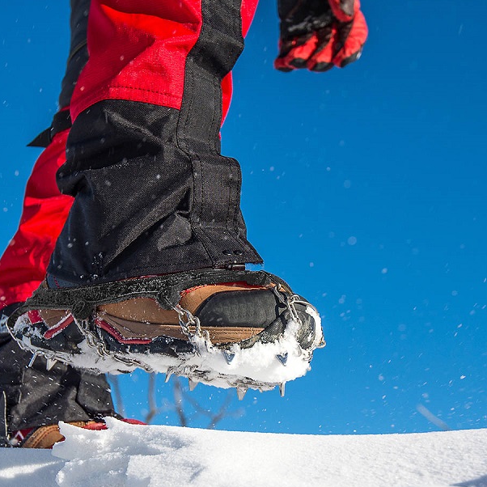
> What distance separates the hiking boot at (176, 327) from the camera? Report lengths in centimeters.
73.4
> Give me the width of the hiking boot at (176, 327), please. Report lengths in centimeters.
9.2
